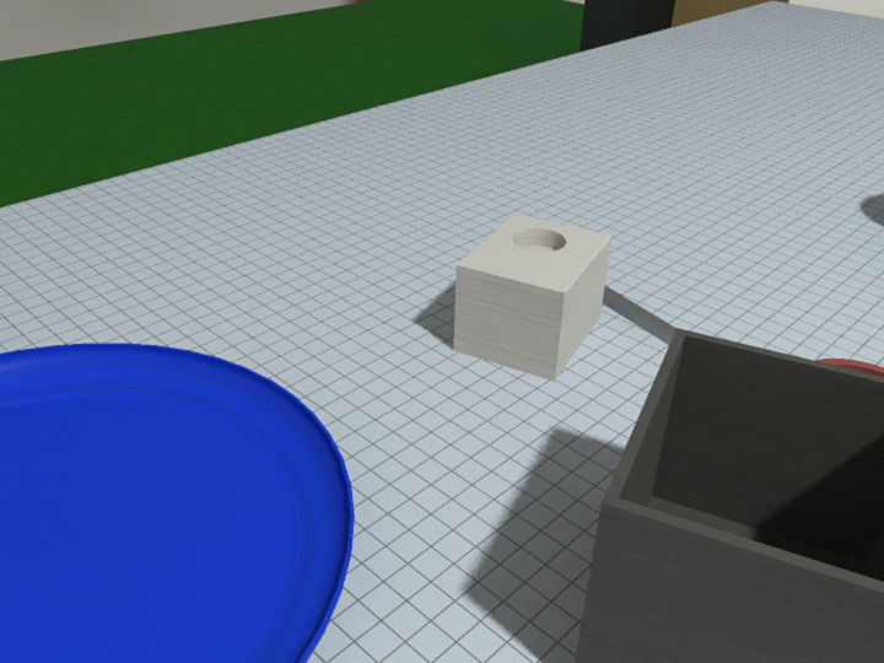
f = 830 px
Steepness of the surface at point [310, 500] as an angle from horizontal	20°
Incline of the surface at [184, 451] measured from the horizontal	0°
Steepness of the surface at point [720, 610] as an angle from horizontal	90°
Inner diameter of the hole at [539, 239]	0.027 m
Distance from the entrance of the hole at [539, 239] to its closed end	0.010 m
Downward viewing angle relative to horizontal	32°
